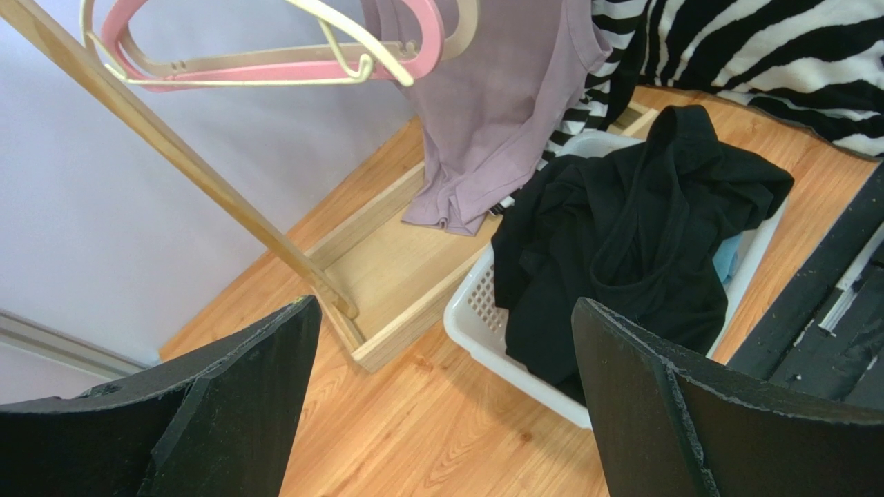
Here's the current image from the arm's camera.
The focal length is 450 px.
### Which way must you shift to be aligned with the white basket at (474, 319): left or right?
right

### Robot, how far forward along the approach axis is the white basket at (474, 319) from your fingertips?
I'd say 21.2 centimetres.

